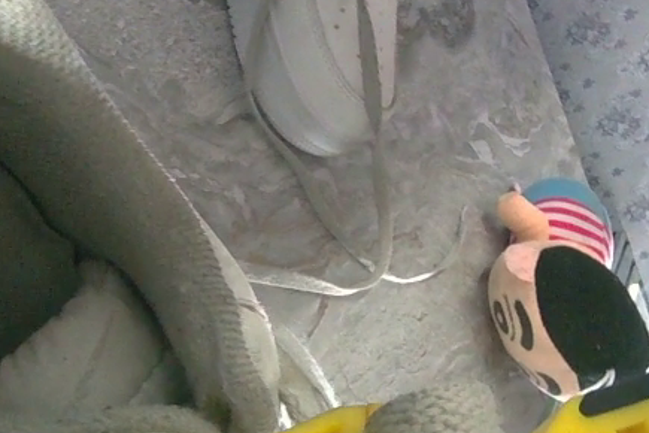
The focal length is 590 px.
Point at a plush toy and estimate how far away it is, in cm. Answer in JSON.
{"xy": [566, 317], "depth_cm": 35.7}
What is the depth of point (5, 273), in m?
0.145
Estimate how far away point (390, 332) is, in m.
0.327
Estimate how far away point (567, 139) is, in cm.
63.3
